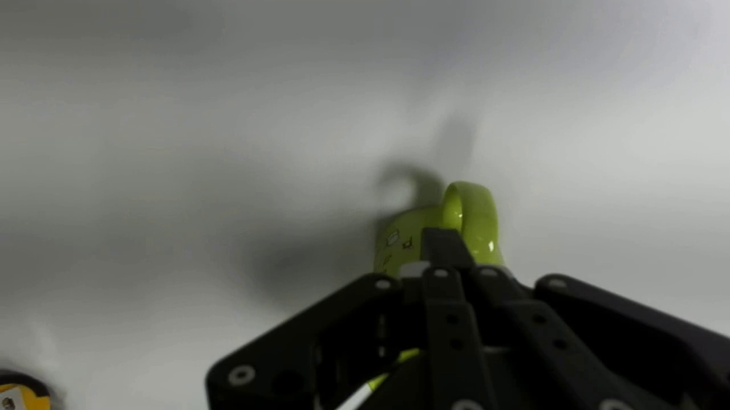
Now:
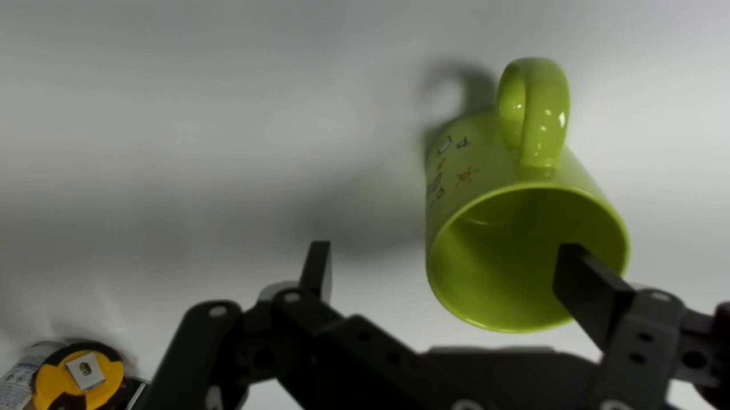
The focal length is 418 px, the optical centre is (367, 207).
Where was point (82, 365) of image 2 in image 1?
[5, 401]
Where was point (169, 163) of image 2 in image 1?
[126, 215]
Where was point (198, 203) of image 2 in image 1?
[151, 254]
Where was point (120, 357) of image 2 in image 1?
[47, 392]
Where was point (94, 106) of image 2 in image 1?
[56, 155]
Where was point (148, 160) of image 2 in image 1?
[105, 210]
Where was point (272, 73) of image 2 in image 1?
[240, 150]
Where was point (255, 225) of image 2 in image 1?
[207, 280]
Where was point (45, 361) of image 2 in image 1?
out of view
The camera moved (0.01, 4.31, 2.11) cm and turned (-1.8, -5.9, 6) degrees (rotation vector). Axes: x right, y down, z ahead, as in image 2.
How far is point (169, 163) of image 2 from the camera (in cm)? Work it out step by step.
In image 1: (126, 215)
Lens distortion: small
With the camera's turn undone = (126, 215) rotated by (1.8, 5.9, -6) degrees = (182, 223)
Shift in y = 223 - 163 = 60 px
Pixels from centre = 223 - 207 = 16 px
Depth = (focal length * move down - pixels from centre * move ahead) / shift = (418 * 4.31 - 16 * 2.11) / 60 = (1801.58 - 33.76) / 60 = 1767.82 / 60 = 29.5 cm
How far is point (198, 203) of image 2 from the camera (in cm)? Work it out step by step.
In image 1: (151, 254)
Lens distortion: small
With the camera's turn undone = (151, 254) rotated by (1.8, 5.9, -6) degrees = (209, 258)
Shift in y = 258 - 203 = 55 px
Pixels from centre = 258 - 207 = 51 px
Depth = (focal length * move down - pixels from centre * move ahead) / shift = (418 * 4.31 - 51 * 2.11) / 55 = (1801.58 - 107.61) / 55 = 1693.97 / 55 = 30.8 cm
